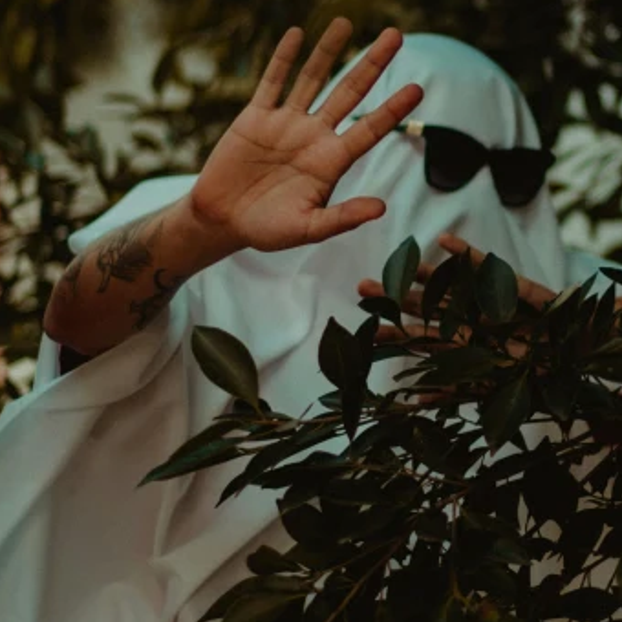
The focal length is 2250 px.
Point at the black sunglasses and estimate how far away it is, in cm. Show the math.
Position in the image: (474, 156)
Opposite edges: (394, 130), (544, 182)
Size in the image = √((544 - 394)² + (182 - 130)²) = 159 px
Real size ≈ 14.6 cm
Distance = focal length × real size / size in the image = 2250 × 14.6 / 159 = 206.6 cm
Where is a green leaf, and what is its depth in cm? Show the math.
Position in the image: (346, 370)
Opposite edges: (333, 319), (353, 436)
Size in the image = √((353 - 333)² + (436 - 319)²) = 119 px
Real size ≈ 7.3 cm
Distance = focal length × real size / size in the image = 2250 × 7.3 / 119 = 138.0 cm
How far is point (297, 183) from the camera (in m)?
1.700
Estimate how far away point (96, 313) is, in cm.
181.7
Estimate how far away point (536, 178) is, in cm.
209.5
